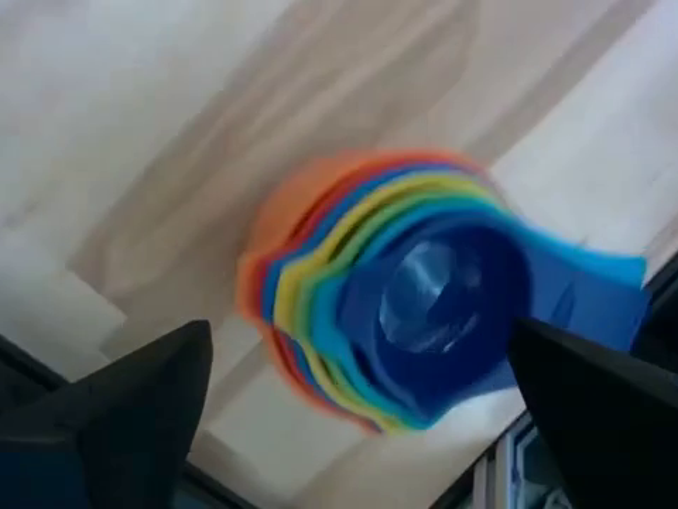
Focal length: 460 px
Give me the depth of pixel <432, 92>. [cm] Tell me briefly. Along the camera's viewing axis, pixel <432, 92> is 17.9 centimeters out.
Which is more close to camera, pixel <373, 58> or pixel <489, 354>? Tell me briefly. Between pixel <373, 58> and pixel <489, 354>, the one more in the foreground is pixel <489, 354>.
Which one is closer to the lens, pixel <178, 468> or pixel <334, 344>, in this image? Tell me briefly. Weighing pixel <178, 468> against pixel <334, 344> for camera distance, the nearer is pixel <178, 468>.
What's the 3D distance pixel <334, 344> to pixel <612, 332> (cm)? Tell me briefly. A string stretched from pixel <334, 344> to pixel <612, 332> would measure 10.9 centimeters.
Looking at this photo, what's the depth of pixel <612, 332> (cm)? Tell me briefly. The camera sees pixel <612, 332> at a depth of 16.5 centimeters.
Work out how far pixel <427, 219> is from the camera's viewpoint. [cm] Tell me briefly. Relative to the camera, pixel <427, 219> sits at a depth of 11.4 centimeters.
